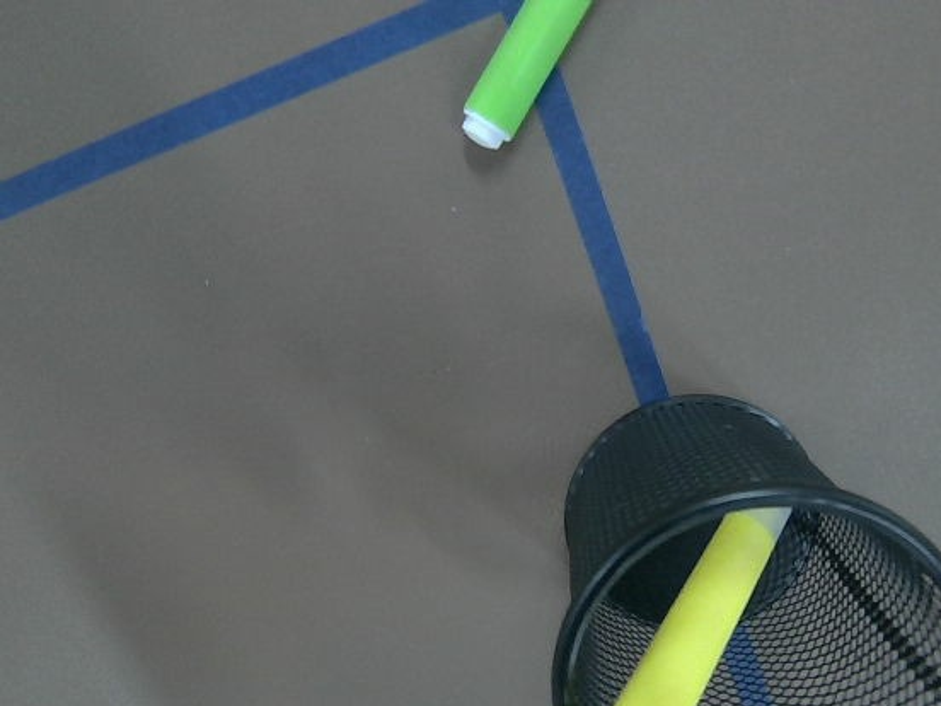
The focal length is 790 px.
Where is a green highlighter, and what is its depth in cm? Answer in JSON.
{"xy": [542, 26], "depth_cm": 21.3}
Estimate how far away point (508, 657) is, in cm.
27.2
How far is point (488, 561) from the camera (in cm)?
26.3
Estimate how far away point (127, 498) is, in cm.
25.8
